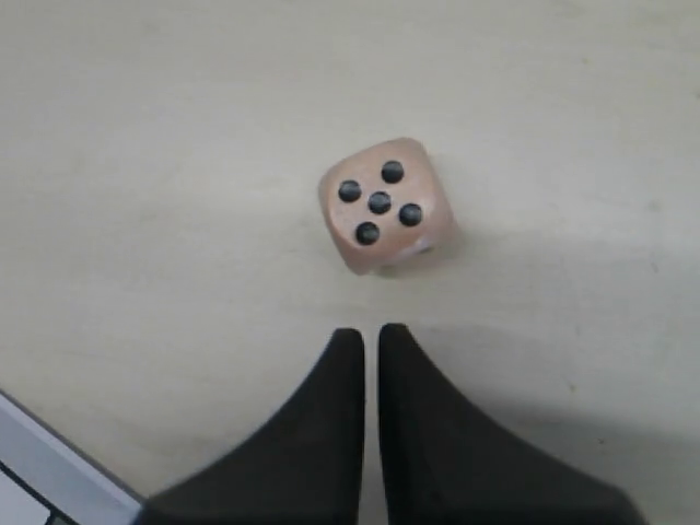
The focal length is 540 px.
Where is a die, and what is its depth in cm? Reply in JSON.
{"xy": [385, 207], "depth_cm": 13.0}
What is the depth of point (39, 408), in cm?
17.5
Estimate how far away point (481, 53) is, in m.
0.159
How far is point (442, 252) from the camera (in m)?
0.156
